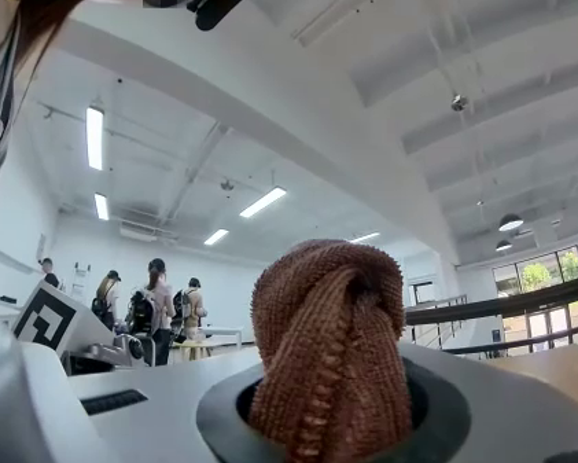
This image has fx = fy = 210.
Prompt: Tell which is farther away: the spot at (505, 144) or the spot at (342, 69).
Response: The farther one is the spot at (505, 144).

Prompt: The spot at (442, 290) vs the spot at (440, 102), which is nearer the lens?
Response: The spot at (440, 102) is nearer the lens.

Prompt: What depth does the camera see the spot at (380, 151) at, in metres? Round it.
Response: 2.5 metres, roughly.

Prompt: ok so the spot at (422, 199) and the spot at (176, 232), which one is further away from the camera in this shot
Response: My answer is the spot at (176, 232).

